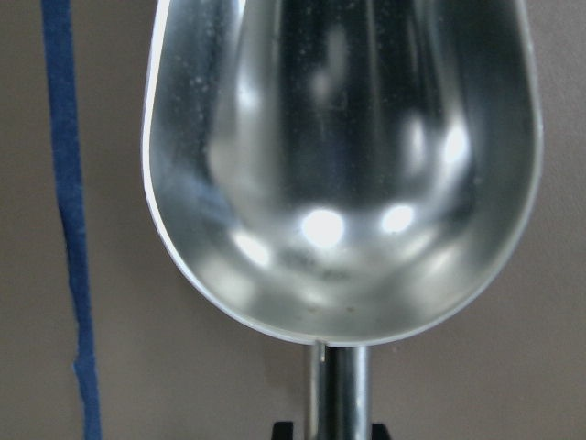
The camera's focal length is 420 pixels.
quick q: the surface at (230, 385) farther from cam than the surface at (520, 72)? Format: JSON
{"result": true}
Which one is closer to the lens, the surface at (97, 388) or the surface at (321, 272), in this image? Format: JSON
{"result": "surface at (321, 272)"}
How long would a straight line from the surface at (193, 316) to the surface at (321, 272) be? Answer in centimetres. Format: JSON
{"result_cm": 6.0}
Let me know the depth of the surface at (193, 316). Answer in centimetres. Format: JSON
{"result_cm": 16.3}
